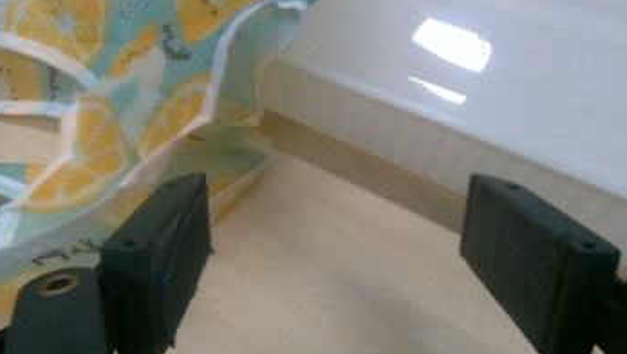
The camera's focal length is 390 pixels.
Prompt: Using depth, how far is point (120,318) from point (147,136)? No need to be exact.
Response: 4in

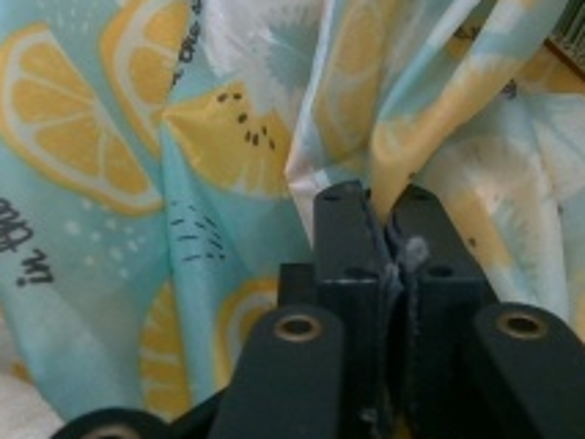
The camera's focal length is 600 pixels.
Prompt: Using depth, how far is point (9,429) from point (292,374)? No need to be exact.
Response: 3in

